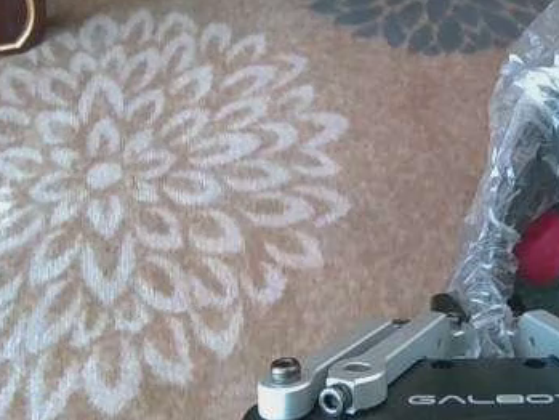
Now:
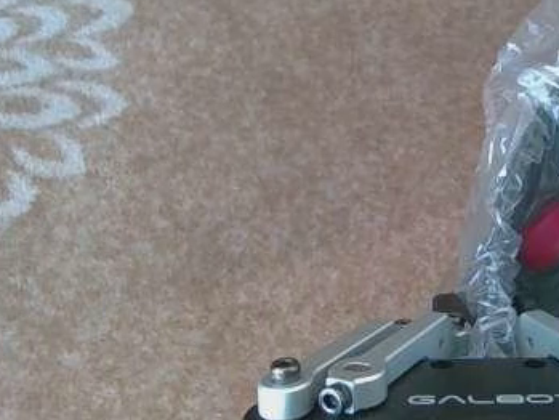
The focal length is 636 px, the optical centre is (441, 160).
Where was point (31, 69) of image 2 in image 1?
[273, 176]
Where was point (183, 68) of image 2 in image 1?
[393, 173]
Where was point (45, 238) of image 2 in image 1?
[297, 321]
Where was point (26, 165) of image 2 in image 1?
[276, 258]
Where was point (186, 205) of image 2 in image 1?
[407, 294]
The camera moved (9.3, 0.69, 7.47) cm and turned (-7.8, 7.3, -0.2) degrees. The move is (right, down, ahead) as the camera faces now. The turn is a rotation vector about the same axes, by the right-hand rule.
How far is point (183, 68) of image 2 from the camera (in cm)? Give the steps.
In image 1: (393, 173)
Lens distortion: small
Without the rotation = (393, 173) rotated by (7.8, -7.3, 0.2) degrees = (310, 85)
Shift in x = 310 - 183 = 127 px
Pixels from centre = 310 - 441 = -131 px
Depth = (focal length * move right - pixels from centre * move ahead) / shift = (636 * 9.3 - (-131) * 7.47) / 127 = (5914.8 - (-978.57)) / 127 = 6893.37 / 127 = 54.3 cm
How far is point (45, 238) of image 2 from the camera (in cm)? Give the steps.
In image 1: (297, 321)
Lens distortion: small
Without the rotation = (297, 321) rotated by (7.8, -7.3, 0.2) degrees = (213, 235)
Shift in x = 213 - 45 = 168 px
Pixels from centre = 213 - 441 = -228 px
Depth = (focal length * move right - pixels from centre * move ahead) / shift = (636 * 9.3 - (-228) * 7.47) / 168 = (5914.8 - (-1703.16)) / 168 = 7617.96 / 168 = 45.3 cm
